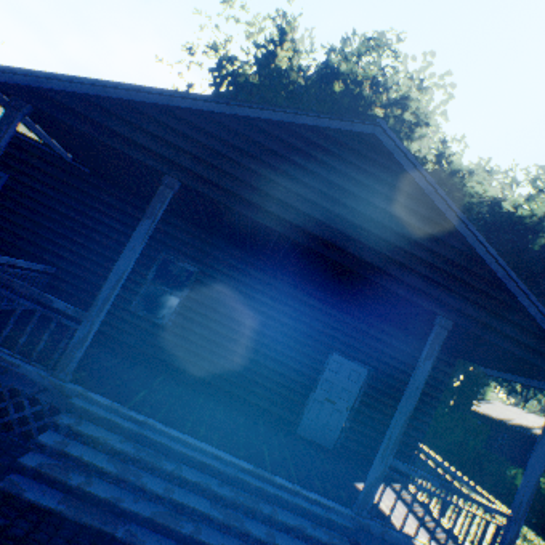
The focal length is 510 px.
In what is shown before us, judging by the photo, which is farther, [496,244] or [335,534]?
[496,244]

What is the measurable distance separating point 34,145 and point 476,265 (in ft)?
32.0

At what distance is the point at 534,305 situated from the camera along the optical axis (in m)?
7.82

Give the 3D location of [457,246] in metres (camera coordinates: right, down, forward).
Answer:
(3.19, -0.46, 8.40)

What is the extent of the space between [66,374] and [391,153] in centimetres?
592

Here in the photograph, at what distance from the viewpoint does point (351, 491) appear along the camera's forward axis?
975 centimetres

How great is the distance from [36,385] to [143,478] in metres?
2.21

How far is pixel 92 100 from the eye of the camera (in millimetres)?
8269

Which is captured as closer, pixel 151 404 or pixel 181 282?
pixel 151 404

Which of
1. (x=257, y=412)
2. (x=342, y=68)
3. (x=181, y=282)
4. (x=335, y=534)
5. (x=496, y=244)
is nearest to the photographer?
(x=335, y=534)

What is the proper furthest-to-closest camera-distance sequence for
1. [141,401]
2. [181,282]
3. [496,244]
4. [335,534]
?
[496,244] → [181,282] → [141,401] → [335,534]

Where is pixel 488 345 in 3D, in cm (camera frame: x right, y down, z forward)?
(391, 131, 885)

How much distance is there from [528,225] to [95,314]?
39.5 metres

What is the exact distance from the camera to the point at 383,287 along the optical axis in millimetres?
8409

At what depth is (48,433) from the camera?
7263mm

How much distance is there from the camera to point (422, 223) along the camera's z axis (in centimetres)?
840

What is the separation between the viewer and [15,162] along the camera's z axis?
1313 cm

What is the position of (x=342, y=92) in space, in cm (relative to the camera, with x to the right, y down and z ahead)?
(625, -1565, 4348)

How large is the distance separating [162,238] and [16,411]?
17.3 ft

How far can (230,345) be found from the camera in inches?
514

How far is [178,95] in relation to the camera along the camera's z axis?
7.73 metres

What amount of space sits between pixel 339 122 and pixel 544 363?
210 inches

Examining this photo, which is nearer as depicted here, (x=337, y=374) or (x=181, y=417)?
(x=181, y=417)
